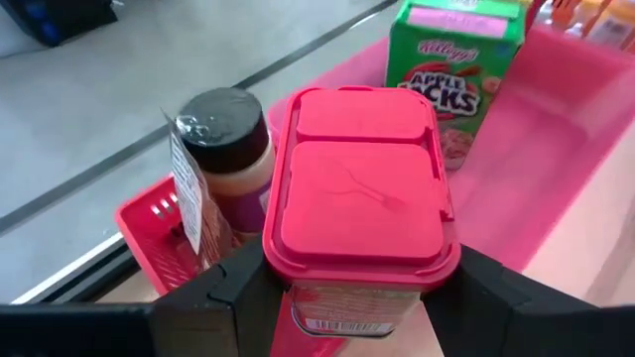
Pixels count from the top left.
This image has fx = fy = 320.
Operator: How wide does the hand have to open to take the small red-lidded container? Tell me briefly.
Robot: Somewhere near 0.046 metres.
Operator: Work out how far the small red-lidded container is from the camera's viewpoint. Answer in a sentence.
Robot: The depth is 0.075 metres.
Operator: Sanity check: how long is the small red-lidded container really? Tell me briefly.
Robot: Looks like 0.089 metres.
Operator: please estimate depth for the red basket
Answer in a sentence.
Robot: It's about 0.224 metres away.
